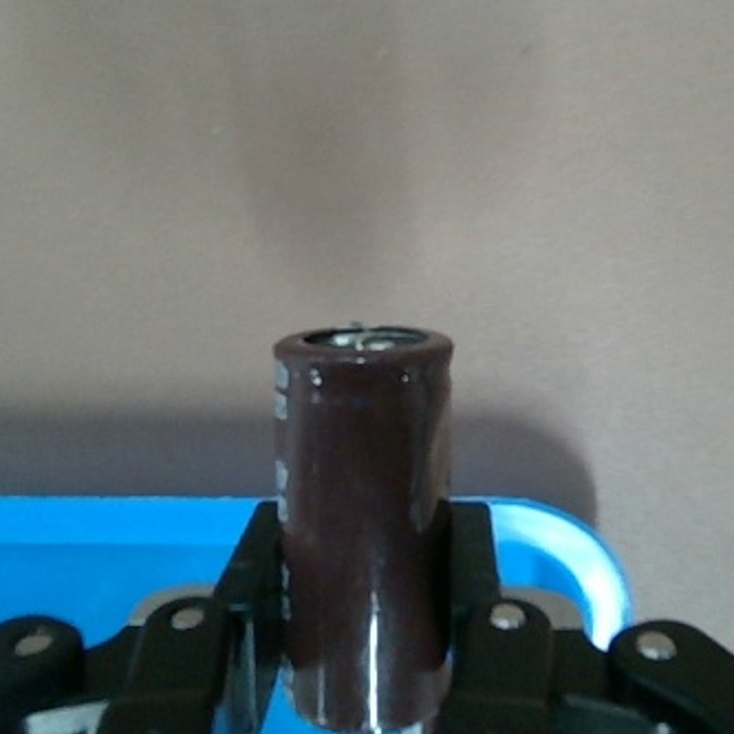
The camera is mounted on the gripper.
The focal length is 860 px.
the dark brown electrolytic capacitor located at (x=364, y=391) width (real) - 2.6 centimetres
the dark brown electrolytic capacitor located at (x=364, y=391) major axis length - 6.2 centimetres
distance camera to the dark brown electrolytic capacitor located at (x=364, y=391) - 12.5 centimetres
